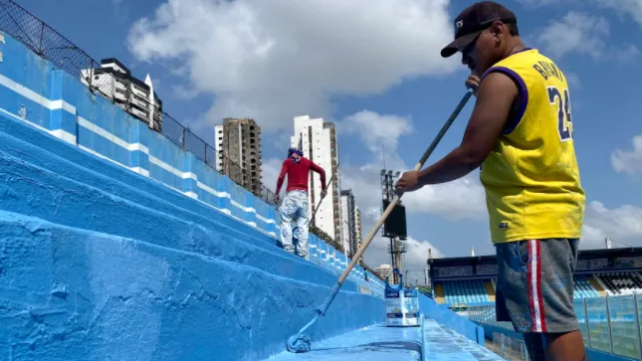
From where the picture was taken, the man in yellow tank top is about 2.13 m away.
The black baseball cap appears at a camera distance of 2.30 m.
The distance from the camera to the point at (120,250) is 1.99 m.
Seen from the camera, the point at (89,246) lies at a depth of 1.86 m.
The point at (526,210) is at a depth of 2.14 m.
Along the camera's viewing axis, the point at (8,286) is 1.61 m out.
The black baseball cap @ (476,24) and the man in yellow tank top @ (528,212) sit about 0.68 m from each other.
